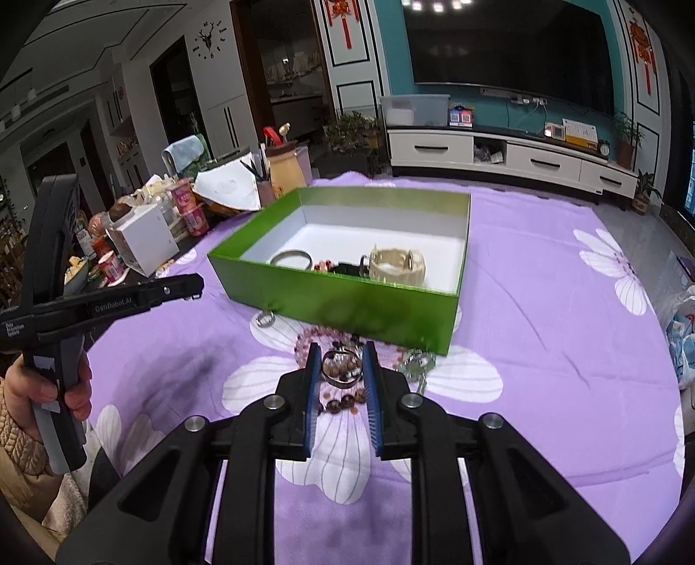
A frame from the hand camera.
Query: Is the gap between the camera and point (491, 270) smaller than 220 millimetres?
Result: No
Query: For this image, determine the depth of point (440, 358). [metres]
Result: 0.222 metres
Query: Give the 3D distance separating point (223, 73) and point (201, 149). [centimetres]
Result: 242.3 centimetres
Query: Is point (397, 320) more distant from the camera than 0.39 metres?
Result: No
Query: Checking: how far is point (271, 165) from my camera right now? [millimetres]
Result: 485 millimetres
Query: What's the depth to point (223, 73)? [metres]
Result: 1.969 metres
